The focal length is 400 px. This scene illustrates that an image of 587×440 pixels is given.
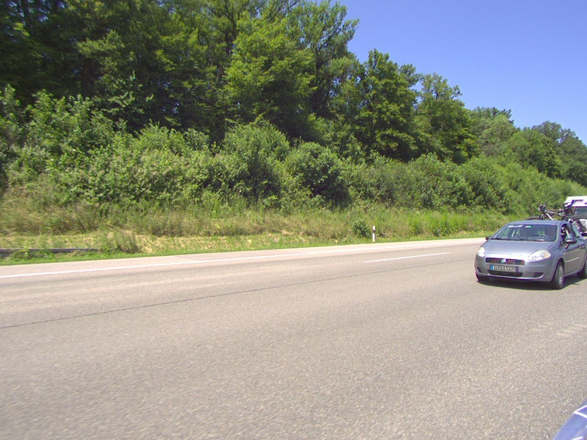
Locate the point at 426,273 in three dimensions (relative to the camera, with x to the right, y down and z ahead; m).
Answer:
(3.59, 1.39, 11.11)

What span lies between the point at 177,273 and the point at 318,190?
21.9 meters

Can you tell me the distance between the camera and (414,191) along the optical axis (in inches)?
1615

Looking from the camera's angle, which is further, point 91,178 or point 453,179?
point 453,179

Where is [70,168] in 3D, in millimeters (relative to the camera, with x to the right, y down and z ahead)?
(-11203, -2470, 19316)

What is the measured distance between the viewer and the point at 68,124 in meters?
20.8

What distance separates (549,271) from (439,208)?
35.3 meters

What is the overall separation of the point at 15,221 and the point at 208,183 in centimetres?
1075

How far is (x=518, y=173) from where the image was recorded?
66.7m

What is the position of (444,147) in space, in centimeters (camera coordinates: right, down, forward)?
(2835, -1318, 7703)

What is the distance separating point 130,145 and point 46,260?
40.7 feet

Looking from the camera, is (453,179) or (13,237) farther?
(453,179)

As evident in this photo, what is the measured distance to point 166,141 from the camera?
24.9m

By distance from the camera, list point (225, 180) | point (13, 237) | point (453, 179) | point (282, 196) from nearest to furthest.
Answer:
point (13, 237) < point (225, 180) < point (282, 196) < point (453, 179)

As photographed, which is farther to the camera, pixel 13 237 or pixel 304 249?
pixel 304 249

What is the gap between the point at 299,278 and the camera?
32.6ft

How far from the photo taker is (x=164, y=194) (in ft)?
70.8

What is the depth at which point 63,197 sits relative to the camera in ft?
58.4

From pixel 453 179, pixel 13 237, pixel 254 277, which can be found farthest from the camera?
pixel 453 179

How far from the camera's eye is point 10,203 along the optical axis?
16453 mm

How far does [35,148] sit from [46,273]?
1175 cm

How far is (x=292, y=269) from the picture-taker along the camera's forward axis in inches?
462

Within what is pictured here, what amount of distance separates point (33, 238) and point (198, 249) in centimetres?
689
